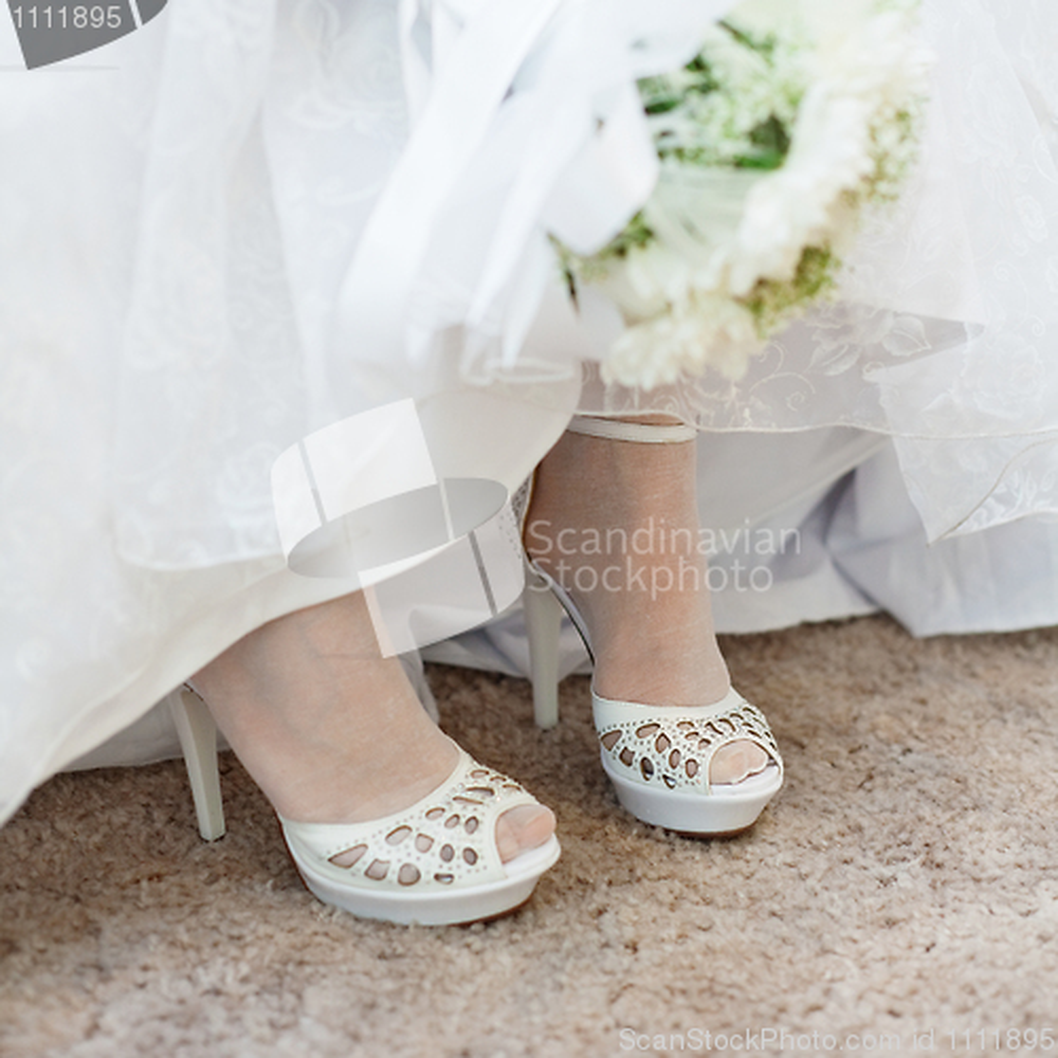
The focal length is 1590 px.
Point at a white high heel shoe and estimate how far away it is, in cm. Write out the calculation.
Location: (650, 731)
Edges: (570, 426), (709, 832)
Apparent span = sqrt((709 - 570)^2 + (832 - 426)^2) = 429 px
Actual span ≈ 20.0 cm
Depth = focal length * actual span / apparent span = 1590 * 20.0 / 429 = 74.1 cm
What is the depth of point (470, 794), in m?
0.689
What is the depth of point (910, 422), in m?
0.737
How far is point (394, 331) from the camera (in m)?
0.610
